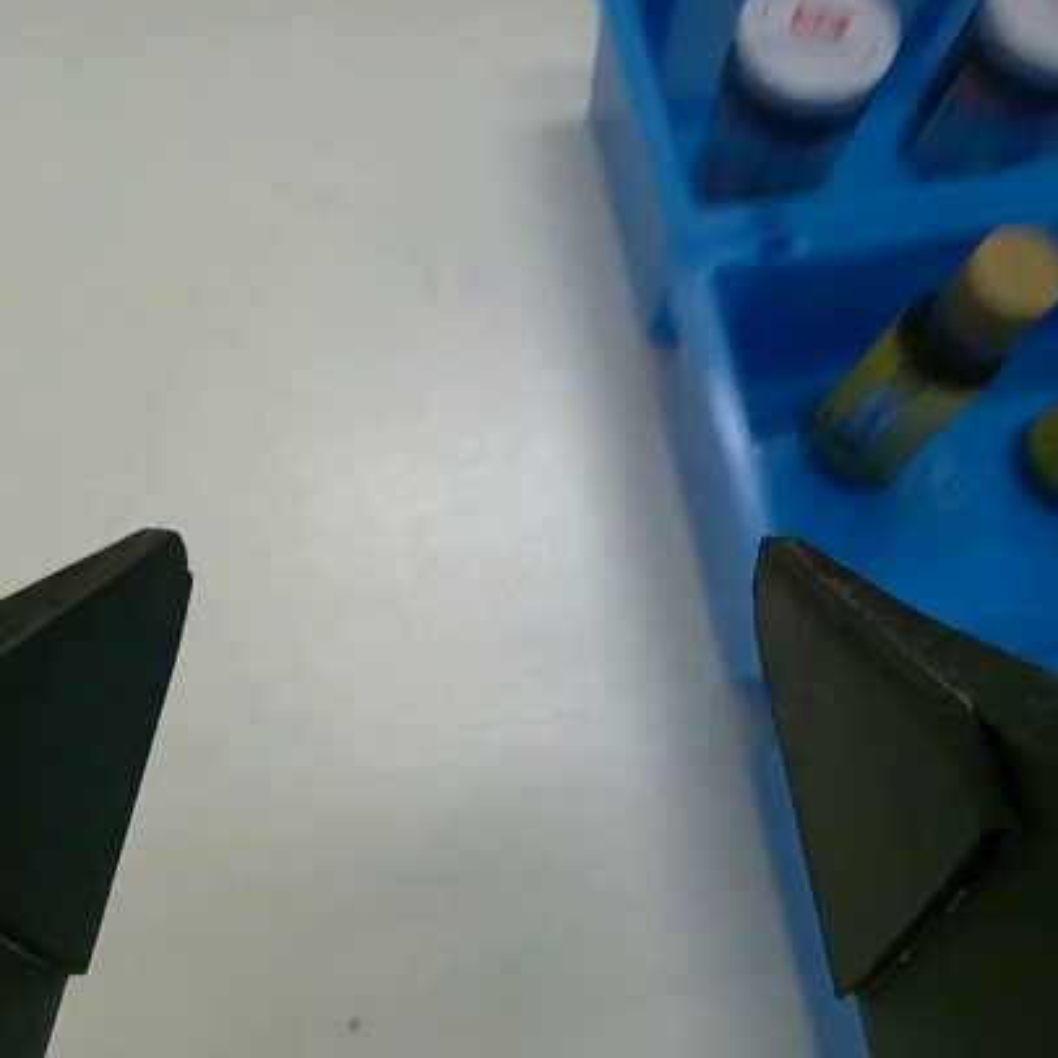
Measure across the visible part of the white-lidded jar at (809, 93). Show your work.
True span ≈ 5.4 cm
Opposite edges: (725, 68), (860, 109)
Apparent span = √((860 - 725)² + (109 - 68)²) = 141 px
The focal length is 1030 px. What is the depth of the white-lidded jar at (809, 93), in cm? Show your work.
Depth = focal length · true span / apparent span = 1030 · 5.4 / 141 = 39.4 cm
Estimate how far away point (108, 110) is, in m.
0.490
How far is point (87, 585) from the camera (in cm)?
11.9
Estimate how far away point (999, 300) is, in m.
0.296
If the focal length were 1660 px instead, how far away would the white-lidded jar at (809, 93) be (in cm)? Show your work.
Depth = focal length · true span / apparent span = 1660 · 5.4 / 141 = 63.6 cm
